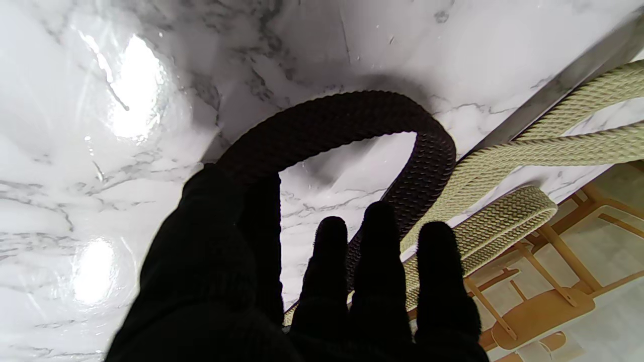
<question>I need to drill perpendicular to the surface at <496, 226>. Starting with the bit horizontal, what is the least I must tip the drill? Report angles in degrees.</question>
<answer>22°</answer>
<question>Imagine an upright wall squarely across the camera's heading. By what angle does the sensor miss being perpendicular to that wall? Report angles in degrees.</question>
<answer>50°</answer>
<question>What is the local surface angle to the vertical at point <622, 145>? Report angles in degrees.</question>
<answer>55°</answer>
